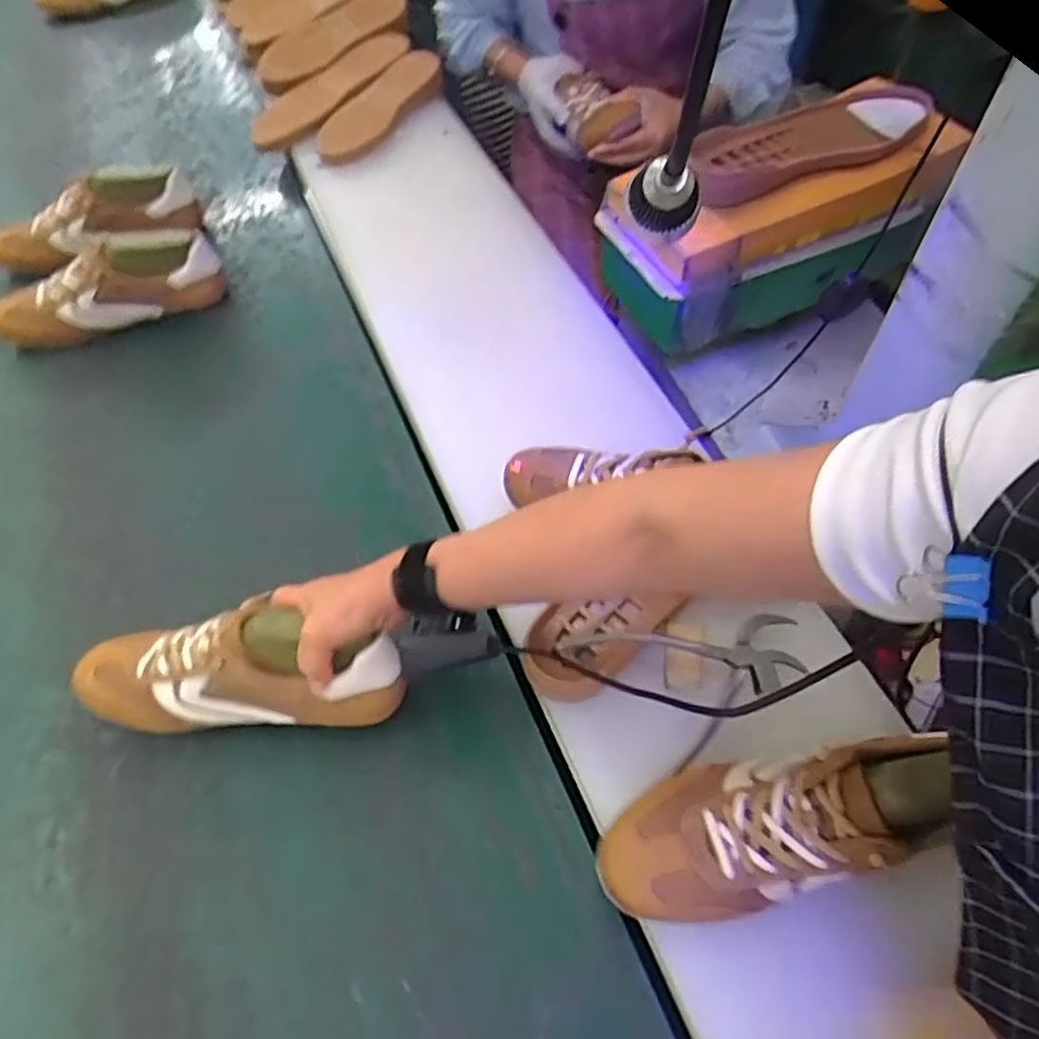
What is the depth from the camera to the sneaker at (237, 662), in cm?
57.9
